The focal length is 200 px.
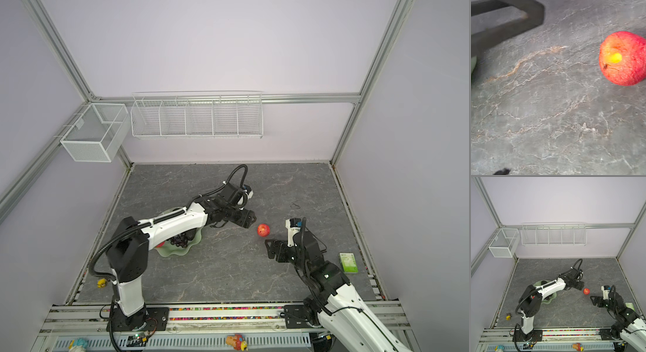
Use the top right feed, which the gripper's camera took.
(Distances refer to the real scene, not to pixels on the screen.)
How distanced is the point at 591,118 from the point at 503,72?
190mm

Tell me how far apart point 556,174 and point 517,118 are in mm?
101

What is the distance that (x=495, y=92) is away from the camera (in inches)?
14.42

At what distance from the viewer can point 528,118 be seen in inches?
12.09

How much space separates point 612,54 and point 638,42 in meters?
0.027

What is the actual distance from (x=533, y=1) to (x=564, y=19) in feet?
0.572

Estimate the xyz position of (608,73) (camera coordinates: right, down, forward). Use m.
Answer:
(0.052, -0.014, 0.201)

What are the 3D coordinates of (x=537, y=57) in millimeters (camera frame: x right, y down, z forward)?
(-31, -46, 330)

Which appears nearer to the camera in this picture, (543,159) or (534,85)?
(543,159)

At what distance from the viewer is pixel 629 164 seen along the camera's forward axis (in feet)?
0.679

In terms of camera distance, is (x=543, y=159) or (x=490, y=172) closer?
(x=543, y=159)

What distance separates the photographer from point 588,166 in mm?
234

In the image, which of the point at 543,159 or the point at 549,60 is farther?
the point at 549,60

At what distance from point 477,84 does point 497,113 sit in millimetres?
86

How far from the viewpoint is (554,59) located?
1.007 feet

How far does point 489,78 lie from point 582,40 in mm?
190

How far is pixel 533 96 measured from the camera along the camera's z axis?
12.29 inches

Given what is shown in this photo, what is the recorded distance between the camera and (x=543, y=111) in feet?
0.961

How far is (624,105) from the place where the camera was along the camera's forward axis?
225 mm

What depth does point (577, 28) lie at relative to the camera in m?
0.296

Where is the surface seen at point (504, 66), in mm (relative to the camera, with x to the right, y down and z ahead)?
(-90, -36, 372)
